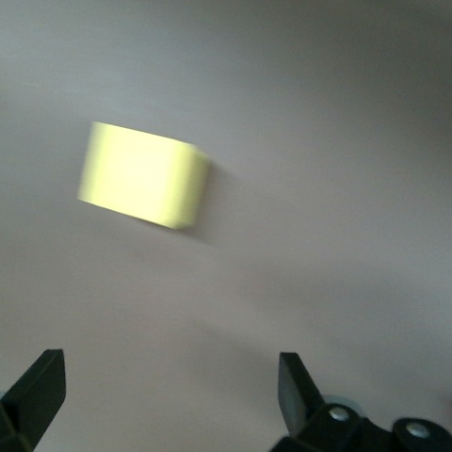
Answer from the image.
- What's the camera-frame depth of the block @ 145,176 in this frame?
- 25.7 centimeters
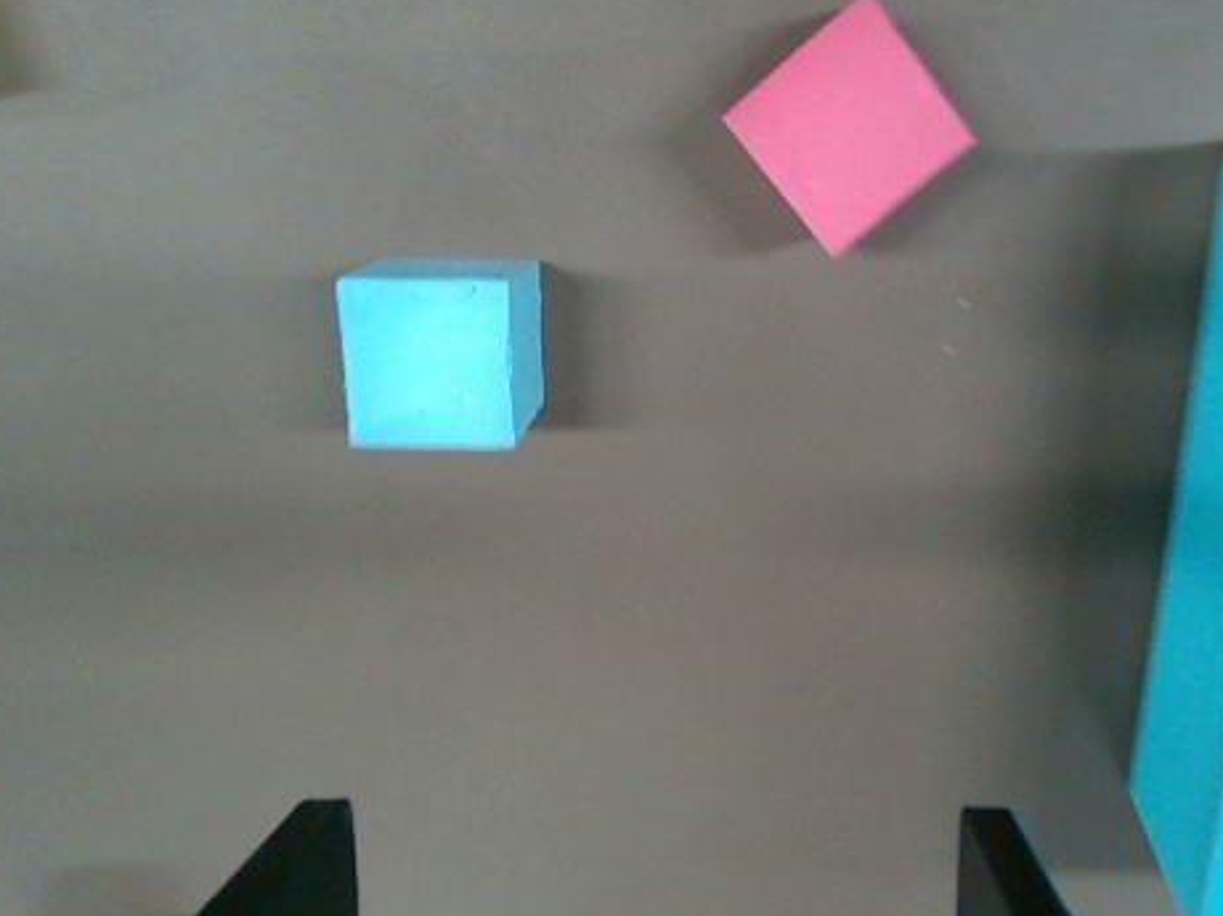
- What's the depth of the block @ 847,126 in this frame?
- 33.7 centimeters
